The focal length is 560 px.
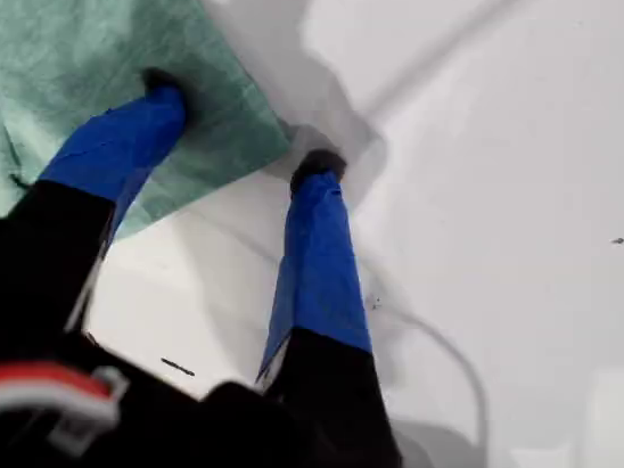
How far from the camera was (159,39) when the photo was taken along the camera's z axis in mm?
169

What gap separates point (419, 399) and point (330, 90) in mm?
136

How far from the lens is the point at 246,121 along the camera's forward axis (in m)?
0.178

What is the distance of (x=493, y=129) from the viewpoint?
6.19 inches

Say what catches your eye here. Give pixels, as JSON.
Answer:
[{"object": "sleeve cloth", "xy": [27, 39]}]

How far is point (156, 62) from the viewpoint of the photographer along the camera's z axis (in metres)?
0.174

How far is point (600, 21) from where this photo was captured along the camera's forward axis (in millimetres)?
135

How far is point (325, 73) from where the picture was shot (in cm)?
16.2

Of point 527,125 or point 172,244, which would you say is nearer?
point 527,125

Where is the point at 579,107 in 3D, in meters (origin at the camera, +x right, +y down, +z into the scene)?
(0.069, -0.033, 0.148)

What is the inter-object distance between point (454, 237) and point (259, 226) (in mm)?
73

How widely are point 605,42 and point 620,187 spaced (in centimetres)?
4.1

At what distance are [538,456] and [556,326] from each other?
0.072m

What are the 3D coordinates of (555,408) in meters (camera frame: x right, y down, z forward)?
(0.090, 0.065, 0.214)

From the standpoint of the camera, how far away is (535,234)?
0.173 metres

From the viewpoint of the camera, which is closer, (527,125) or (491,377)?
(527,125)

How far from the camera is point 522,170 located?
0.162m
